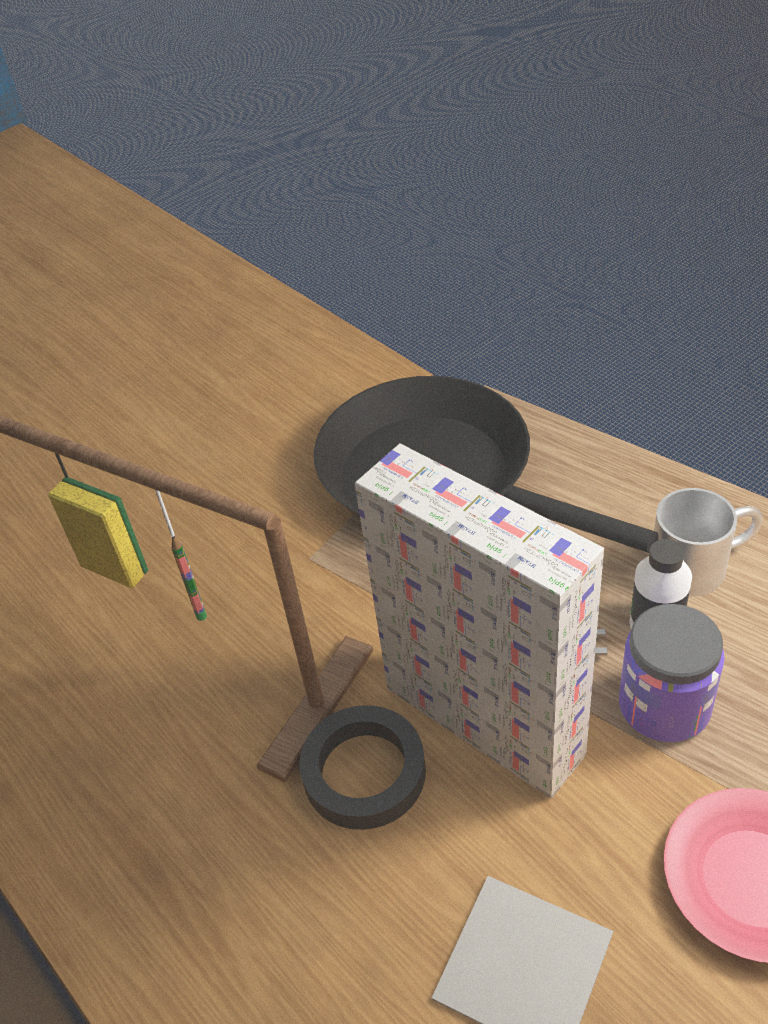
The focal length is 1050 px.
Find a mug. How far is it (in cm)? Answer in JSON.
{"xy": [704, 525], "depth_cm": 106.7}
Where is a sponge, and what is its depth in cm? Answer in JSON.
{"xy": [99, 531], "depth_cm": 91.3}
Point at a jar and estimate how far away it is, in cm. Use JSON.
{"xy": [671, 672], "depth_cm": 86.5}
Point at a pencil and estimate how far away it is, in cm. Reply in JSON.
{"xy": [188, 579], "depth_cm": 94.1}
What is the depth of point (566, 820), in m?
0.896
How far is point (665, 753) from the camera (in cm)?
92.9
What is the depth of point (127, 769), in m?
0.970
